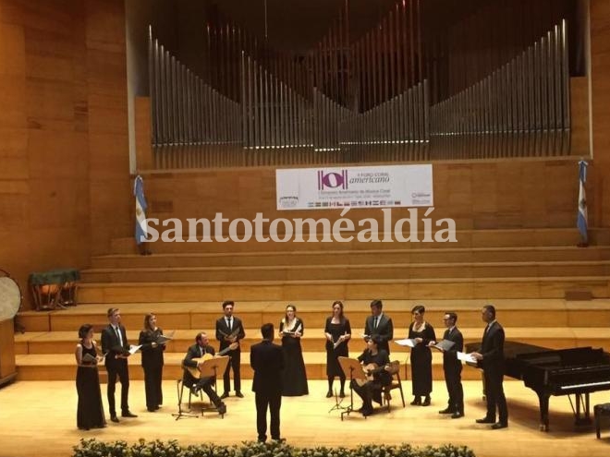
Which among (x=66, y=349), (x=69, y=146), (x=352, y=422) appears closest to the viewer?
(x=352, y=422)

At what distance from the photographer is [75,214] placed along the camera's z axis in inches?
535

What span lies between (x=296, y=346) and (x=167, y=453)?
8.79 ft

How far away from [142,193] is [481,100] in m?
5.61

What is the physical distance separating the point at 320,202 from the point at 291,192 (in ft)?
1.62

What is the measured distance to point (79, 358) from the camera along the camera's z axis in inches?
346

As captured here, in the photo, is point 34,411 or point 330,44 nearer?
point 34,411

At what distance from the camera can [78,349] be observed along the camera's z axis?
879 centimetres

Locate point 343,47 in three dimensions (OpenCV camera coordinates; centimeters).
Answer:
(63, -299, 1419)

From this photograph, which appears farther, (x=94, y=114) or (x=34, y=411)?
(x=94, y=114)

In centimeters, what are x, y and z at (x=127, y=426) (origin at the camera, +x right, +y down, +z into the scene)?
(-184, 204, 887)

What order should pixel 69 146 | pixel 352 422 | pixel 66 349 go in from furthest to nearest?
1. pixel 69 146
2. pixel 66 349
3. pixel 352 422

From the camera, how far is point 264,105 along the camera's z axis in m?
14.1

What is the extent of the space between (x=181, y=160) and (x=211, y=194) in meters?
0.81

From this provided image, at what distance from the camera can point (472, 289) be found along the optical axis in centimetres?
1240

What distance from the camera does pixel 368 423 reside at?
8.68 metres

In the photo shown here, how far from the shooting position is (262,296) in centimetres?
1283

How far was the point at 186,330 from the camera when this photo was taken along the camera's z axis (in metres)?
11.8

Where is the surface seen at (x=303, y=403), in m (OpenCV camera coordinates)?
(-0.02, 1.95, 9.56)

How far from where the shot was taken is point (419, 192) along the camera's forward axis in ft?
44.5

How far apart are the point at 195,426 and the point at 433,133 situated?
6.97 m

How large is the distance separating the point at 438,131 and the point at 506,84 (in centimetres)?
128

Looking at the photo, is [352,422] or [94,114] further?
[94,114]
